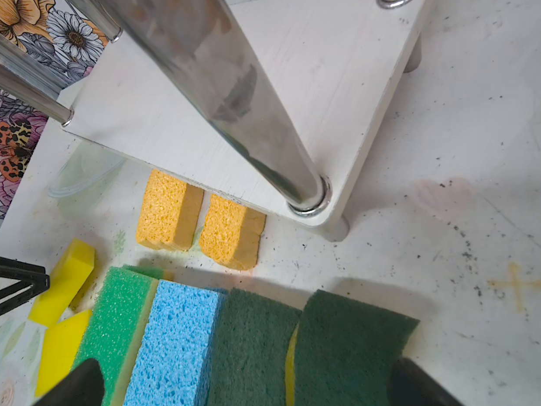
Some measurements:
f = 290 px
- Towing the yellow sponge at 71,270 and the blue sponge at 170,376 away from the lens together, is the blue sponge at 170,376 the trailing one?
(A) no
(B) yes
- B
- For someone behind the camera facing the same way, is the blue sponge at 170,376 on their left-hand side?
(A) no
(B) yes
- B
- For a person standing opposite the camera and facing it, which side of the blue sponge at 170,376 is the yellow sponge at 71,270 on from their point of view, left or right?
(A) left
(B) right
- B
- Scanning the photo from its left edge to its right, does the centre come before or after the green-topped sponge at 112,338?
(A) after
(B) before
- A
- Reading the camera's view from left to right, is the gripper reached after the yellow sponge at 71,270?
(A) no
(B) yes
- B
